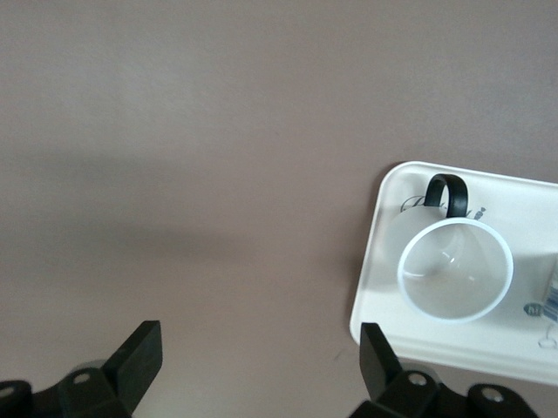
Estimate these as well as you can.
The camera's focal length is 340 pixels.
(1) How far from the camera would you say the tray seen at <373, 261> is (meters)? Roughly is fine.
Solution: 0.37m
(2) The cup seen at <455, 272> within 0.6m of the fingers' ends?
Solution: yes
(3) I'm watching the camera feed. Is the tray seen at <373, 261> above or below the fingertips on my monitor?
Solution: above
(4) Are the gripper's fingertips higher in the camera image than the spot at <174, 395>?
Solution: yes
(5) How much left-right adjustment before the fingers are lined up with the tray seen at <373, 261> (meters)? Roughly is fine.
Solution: right by 0.11m
